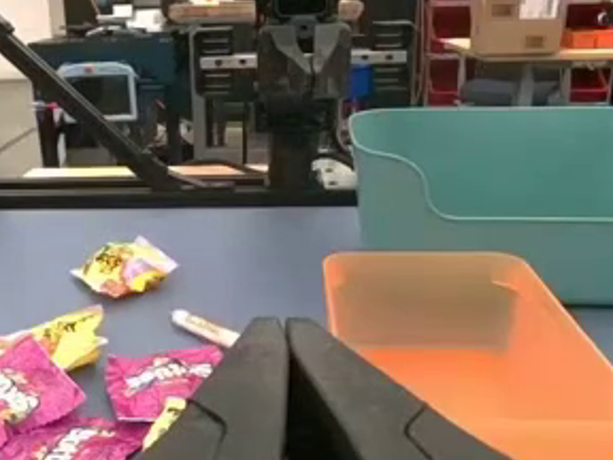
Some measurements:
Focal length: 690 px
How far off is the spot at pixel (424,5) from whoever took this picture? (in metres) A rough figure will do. Around 4.33 metres.
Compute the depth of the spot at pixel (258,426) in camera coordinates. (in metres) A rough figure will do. Around 0.07 metres.
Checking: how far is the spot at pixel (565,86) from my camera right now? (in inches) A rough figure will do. Around 145 inches.
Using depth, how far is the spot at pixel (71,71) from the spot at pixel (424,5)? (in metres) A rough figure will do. Around 2.53 metres.
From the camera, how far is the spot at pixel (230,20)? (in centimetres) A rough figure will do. Around 265 centimetres.
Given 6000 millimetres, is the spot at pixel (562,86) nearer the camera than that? Yes.
